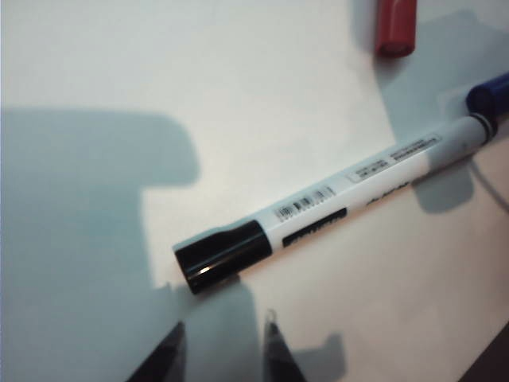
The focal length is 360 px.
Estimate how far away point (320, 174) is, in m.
0.147
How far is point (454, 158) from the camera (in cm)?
15.0
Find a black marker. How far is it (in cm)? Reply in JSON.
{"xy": [327, 212], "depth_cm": 13.3}
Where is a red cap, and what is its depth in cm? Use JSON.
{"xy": [396, 25], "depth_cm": 14.3}
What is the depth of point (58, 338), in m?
0.120
